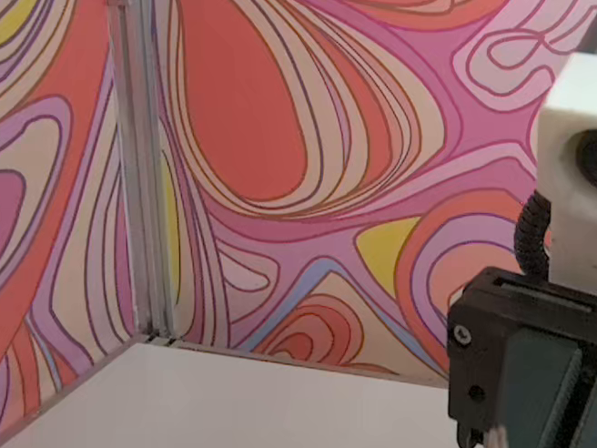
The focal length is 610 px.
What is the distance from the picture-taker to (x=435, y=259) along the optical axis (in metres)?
0.79

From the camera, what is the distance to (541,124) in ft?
0.41

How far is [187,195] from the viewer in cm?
92.3

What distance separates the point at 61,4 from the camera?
798 millimetres

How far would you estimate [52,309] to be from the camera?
2.799 feet

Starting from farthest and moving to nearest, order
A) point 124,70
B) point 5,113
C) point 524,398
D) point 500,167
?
point 124,70, point 5,113, point 500,167, point 524,398

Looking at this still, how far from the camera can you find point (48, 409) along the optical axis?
826 mm

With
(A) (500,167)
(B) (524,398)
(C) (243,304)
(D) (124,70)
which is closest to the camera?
(B) (524,398)

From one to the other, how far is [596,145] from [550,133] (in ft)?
0.04

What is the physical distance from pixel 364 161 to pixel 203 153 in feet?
0.74

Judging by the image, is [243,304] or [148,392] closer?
[148,392]

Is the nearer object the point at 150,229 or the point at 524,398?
the point at 524,398

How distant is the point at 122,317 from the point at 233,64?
359 mm

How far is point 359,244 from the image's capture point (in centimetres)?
82.9

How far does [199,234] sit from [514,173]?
1.473 feet

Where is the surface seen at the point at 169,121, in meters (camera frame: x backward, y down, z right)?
(-0.899, -0.130, -0.154)

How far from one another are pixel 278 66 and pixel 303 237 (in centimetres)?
21.3

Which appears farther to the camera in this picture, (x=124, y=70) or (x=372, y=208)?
(x=124, y=70)

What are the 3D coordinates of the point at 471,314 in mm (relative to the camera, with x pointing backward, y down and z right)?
(-178, 25, 52)

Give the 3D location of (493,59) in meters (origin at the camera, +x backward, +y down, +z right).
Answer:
(-0.675, -0.180, 0.225)

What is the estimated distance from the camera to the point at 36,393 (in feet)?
2.79

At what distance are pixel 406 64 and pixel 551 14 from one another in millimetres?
182

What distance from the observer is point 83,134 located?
855 millimetres
